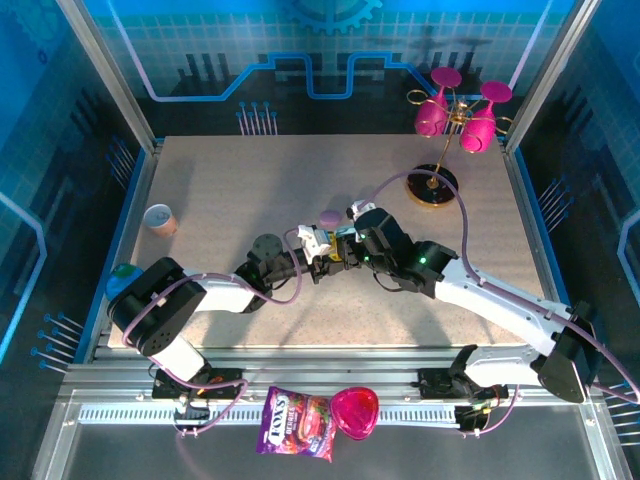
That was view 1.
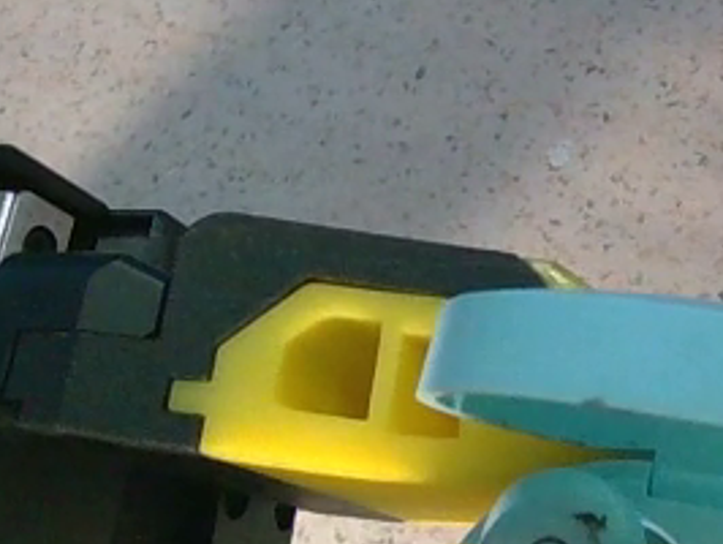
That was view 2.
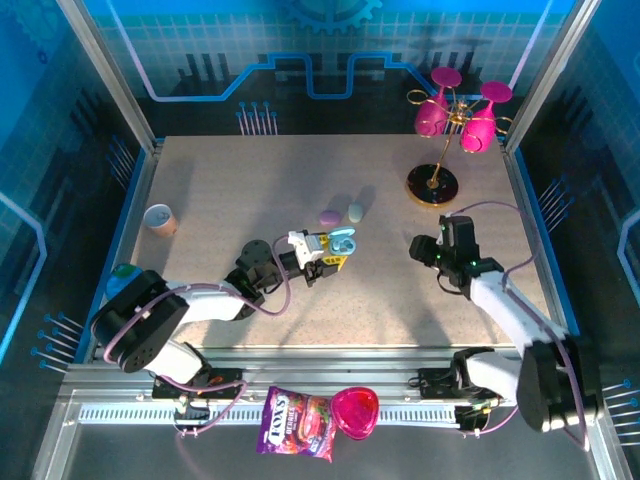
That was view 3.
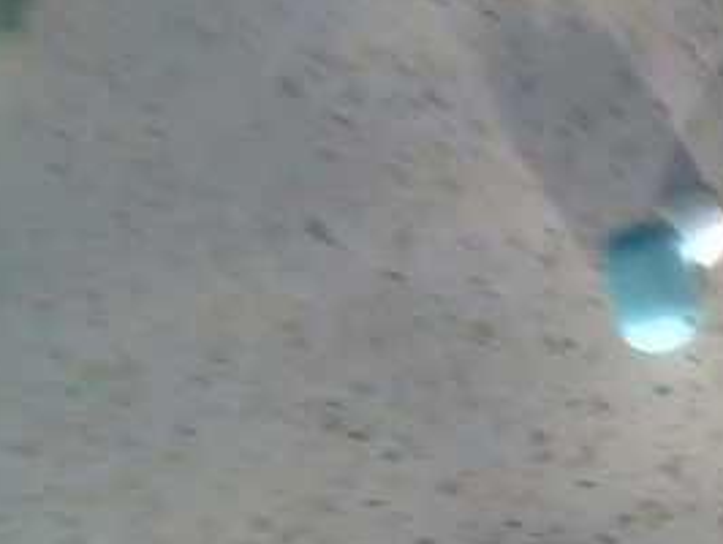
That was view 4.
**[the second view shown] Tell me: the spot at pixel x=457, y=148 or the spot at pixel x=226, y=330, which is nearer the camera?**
the spot at pixel x=226, y=330

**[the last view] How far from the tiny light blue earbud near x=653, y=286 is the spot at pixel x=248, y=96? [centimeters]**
10.2 cm

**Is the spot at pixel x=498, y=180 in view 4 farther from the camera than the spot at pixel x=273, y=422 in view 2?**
yes

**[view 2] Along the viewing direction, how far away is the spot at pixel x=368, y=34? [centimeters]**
38.9 cm

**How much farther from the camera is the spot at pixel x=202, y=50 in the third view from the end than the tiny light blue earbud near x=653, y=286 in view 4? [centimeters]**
25.7 cm

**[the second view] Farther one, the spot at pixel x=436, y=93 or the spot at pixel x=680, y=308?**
the spot at pixel x=436, y=93

